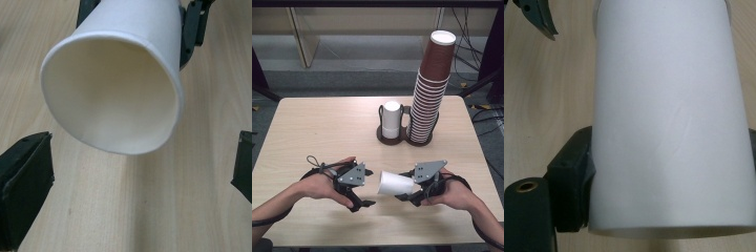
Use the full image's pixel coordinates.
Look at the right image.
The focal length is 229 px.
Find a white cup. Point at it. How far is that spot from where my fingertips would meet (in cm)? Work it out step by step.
Where the fingertips would meet: pixel (662, 139), depth ≈ 11.2 cm
White cup: pixel (674, 115), depth ≈ 6.7 cm
Ahead = object depth - fingertip depth = 6.7 - 11.2 = -4.5 cm
Right of the fingertips ≈ 0.0 cm
Down from the fingertips ≈ -1.0 cm
Distance = sqrt(ahead^2 + right^2 + down^2) = sqrt((-4.5)^2 + 0.0^2 + (-1.0)^2) = 4.6 cm
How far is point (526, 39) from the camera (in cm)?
24.8
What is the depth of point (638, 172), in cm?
6.3
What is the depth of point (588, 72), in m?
0.226
